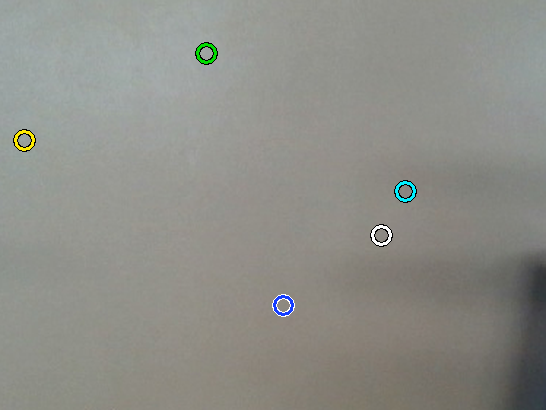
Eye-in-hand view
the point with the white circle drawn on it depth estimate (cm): 50.8
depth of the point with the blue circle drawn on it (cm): 52.5
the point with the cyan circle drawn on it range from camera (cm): 50.0
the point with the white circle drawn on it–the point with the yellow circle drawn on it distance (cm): 32.7
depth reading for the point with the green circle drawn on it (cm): 49.4
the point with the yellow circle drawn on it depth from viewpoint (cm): 51.8
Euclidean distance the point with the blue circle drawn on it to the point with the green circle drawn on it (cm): 23.4
